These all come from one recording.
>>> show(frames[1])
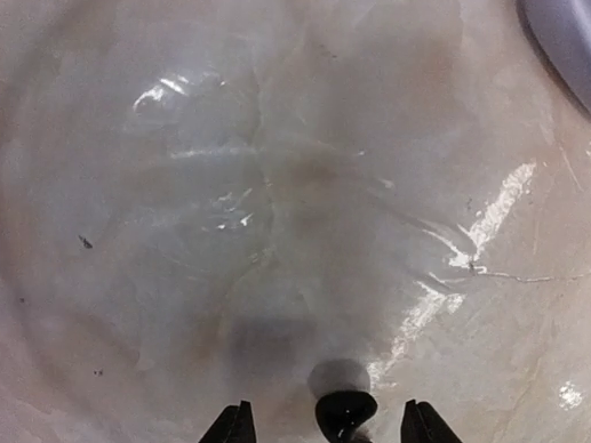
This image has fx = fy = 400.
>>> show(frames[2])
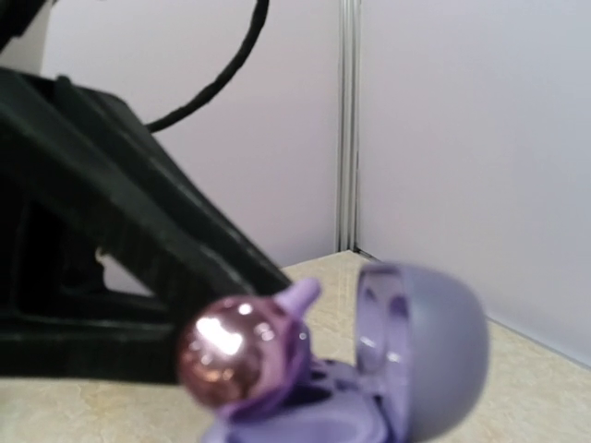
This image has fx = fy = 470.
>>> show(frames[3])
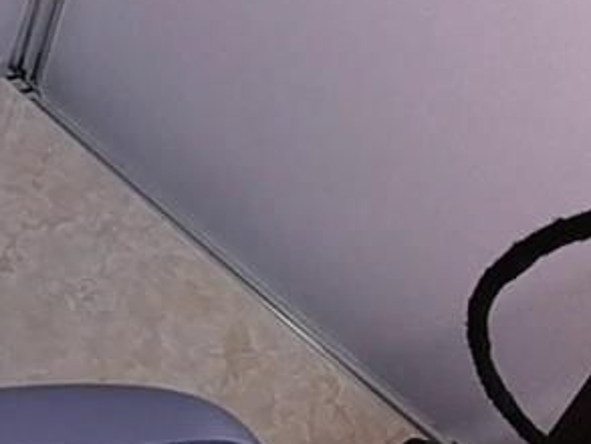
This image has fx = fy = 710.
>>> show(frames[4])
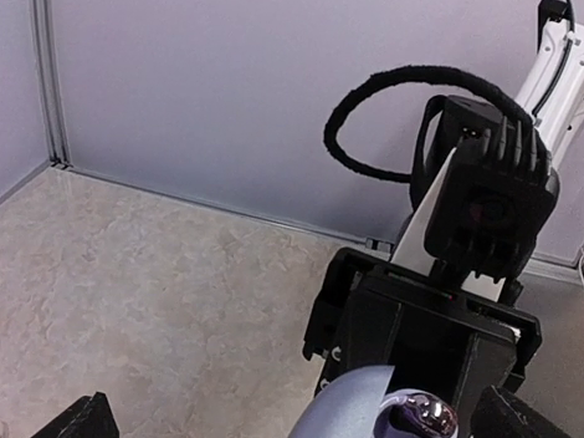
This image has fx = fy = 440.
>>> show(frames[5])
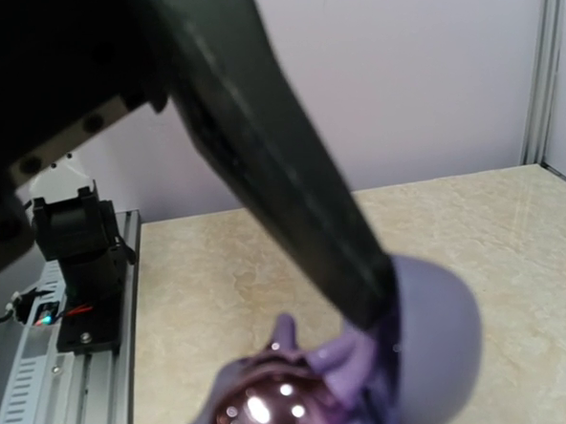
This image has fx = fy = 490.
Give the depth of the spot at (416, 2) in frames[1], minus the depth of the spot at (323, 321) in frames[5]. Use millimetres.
-418 mm

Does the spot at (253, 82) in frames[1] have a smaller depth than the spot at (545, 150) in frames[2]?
yes

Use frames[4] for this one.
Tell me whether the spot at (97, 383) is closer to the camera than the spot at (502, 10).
yes

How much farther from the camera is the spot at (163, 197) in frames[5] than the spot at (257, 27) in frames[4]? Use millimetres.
173 mm

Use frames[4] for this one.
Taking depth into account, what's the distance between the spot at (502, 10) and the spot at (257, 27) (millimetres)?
about 347 mm

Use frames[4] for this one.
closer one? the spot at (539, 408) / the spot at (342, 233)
the spot at (539, 408)

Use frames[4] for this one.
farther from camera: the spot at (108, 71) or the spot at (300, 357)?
the spot at (108, 71)

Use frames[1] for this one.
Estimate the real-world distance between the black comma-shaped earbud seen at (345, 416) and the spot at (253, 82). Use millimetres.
about 102 mm

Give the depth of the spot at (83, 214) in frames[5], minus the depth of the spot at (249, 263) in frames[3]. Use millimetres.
-265 mm

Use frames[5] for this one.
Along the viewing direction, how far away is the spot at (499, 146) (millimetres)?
about 878 mm

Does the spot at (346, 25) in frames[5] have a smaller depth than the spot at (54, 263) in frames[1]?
no

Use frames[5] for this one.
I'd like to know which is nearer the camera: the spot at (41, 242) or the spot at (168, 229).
the spot at (41, 242)

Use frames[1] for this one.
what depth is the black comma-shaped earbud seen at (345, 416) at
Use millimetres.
about 116 mm

